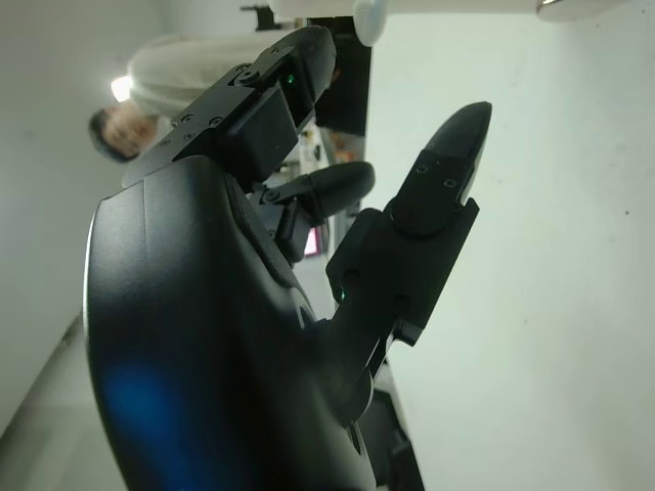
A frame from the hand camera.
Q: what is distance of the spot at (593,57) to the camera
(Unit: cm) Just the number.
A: 16.3
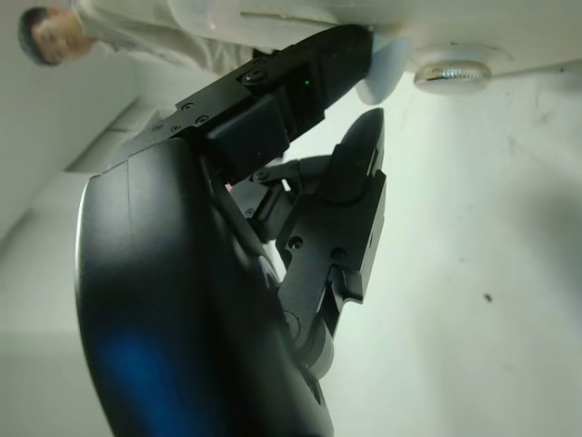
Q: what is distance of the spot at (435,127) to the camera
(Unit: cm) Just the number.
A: 17.2
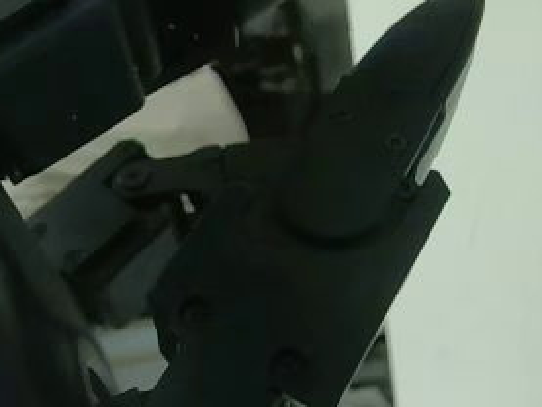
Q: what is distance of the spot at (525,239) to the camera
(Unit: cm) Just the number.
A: 39.4
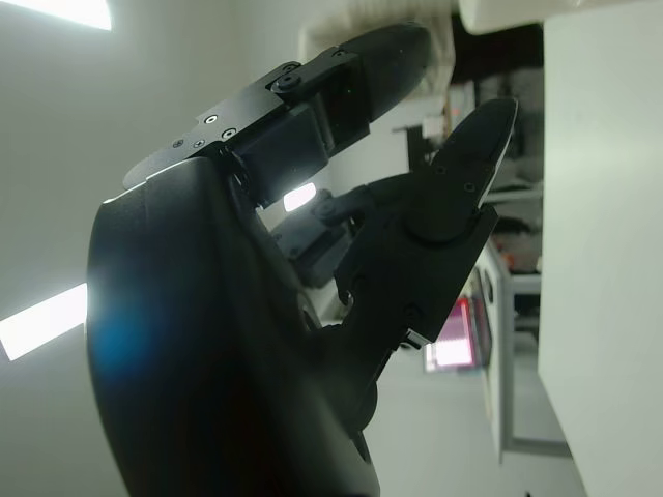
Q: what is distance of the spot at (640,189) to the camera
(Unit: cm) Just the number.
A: 29.6
